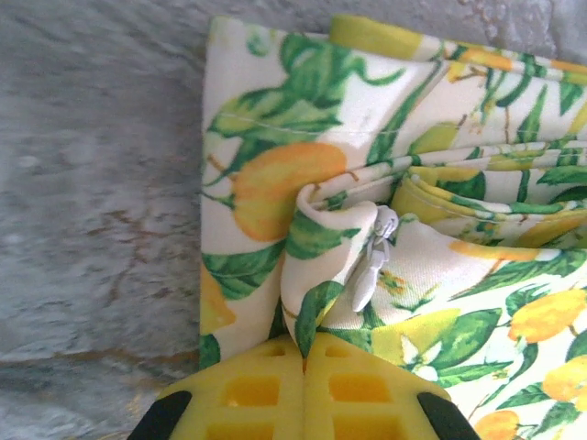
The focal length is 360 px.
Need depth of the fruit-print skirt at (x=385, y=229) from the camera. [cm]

Around 7.5cm.

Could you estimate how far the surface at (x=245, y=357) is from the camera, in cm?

7.7cm.

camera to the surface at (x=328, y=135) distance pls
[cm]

7.0cm from the camera.

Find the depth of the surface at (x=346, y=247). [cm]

It's 7.0cm away.

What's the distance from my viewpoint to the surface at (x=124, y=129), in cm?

Roughly 6.4cm from the viewpoint.

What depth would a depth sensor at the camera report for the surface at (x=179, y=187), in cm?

Estimated at 7.1cm.

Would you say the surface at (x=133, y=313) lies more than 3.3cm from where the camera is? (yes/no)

yes

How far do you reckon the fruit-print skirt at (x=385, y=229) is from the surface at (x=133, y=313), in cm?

Close to 5.6cm.

